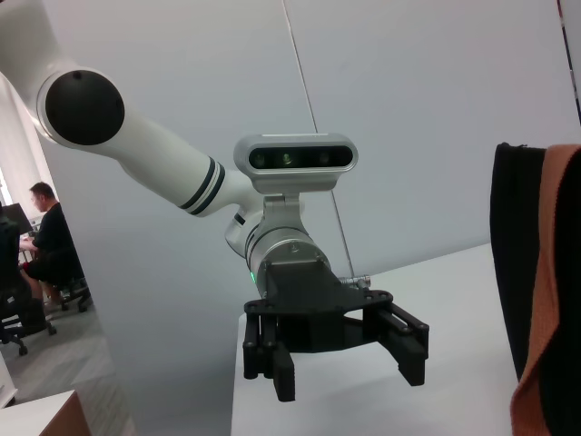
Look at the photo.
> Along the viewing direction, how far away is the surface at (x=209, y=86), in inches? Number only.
30.8
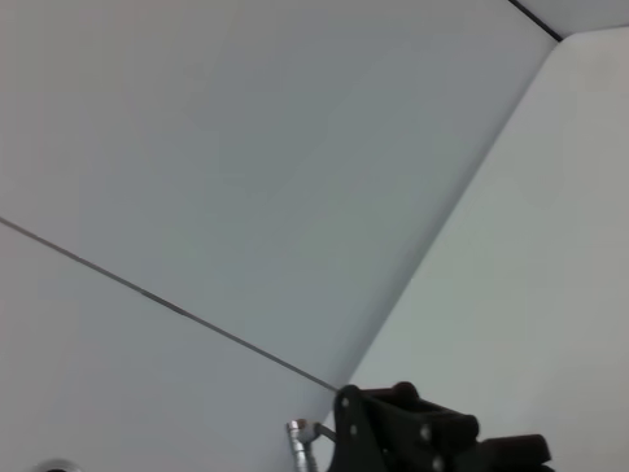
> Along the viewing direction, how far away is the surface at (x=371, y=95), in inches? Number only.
27.6
